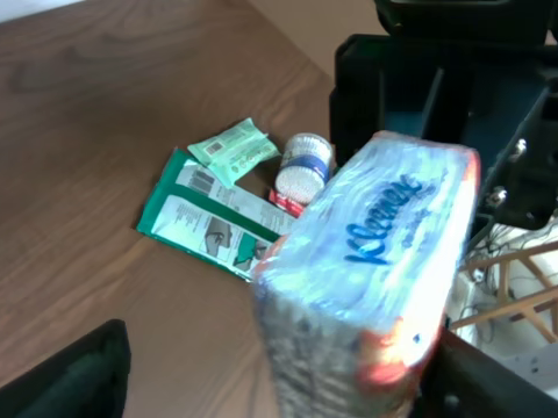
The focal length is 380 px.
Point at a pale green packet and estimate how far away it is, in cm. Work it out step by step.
Pixel: (230, 152)
Edge pixels: (222, 133), (247, 171)
Span in the image = √((247 − 222)² + (171 − 133)²) = 45 px
Real span ≈ 7.1 cm
Depth = focal length × real span / span in the image = 380 × 7.1 / 45 = 60.0 cm
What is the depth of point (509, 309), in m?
1.710
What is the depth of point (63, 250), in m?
0.401
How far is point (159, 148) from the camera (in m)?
0.528
